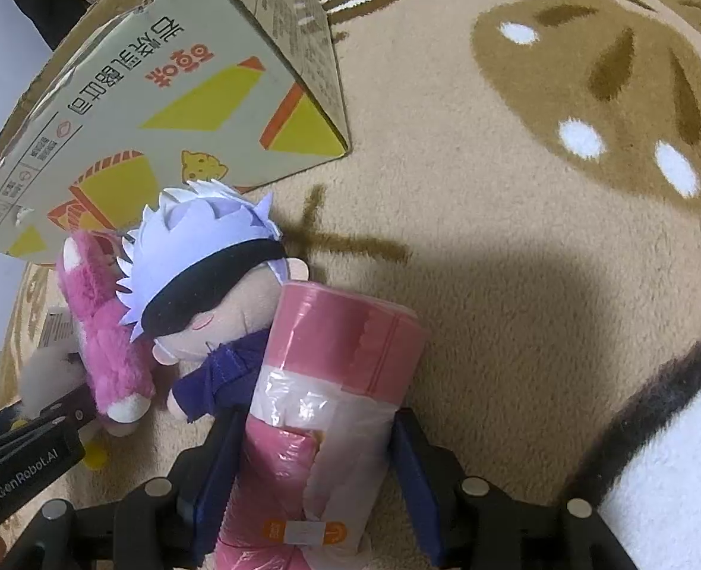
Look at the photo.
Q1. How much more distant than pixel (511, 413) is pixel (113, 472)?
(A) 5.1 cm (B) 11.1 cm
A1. A

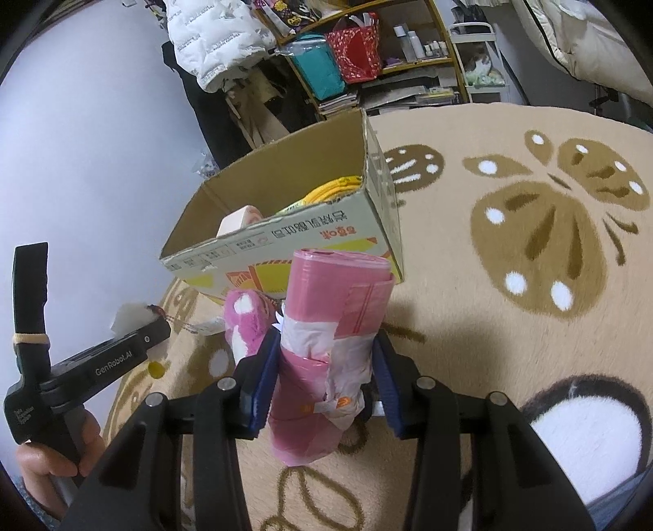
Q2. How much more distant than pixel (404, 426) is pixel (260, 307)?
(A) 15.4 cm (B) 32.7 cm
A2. A

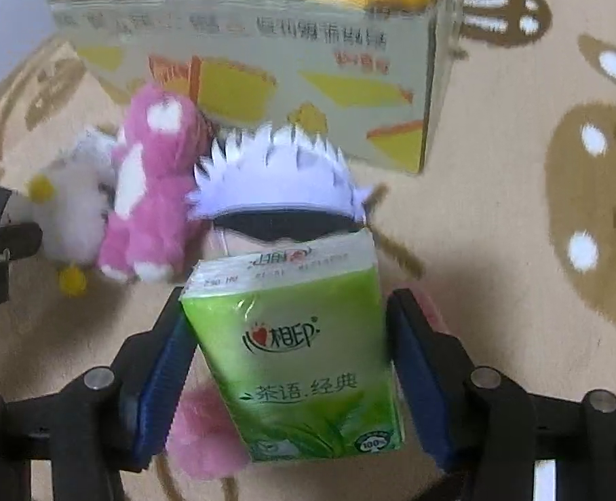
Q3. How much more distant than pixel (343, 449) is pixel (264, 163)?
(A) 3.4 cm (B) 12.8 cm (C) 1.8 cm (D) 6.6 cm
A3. D

